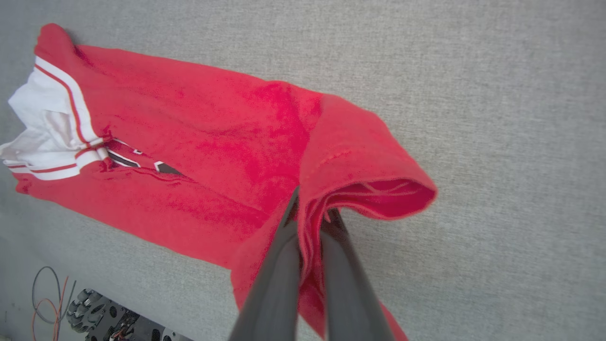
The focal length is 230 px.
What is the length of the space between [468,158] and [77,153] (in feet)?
1.048

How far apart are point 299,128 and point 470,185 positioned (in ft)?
0.369

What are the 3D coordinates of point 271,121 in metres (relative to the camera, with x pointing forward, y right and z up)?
(0.167, -0.022, 0.034)

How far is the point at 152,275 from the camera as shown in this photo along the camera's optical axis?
0.705 ft

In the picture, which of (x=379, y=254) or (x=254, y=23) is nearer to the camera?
(x=379, y=254)

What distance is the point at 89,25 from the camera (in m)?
0.238

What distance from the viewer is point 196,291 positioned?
20.0 centimetres

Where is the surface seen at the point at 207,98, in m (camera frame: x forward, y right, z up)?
(0.180, -0.074, 0.055)

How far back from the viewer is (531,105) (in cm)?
13.0

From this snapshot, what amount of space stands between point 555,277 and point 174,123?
0.277m

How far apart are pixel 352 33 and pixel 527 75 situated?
0.109 m

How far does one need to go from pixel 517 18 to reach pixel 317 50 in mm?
125

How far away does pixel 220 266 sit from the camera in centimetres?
18.8

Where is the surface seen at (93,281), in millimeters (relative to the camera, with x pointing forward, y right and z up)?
(249, -232, -125)

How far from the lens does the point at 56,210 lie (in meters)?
0.256

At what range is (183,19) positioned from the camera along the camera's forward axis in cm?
20.0

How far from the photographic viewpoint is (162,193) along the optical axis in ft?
0.644

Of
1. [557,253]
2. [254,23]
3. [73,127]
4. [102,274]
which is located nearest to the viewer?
[557,253]

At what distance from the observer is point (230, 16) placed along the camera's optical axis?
187mm

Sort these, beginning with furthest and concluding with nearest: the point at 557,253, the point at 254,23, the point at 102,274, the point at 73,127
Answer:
the point at 102,274 → the point at 73,127 → the point at 254,23 → the point at 557,253

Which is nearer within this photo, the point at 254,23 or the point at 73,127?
the point at 254,23

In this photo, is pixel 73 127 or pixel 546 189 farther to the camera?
pixel 73 127

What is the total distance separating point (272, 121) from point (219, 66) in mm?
70
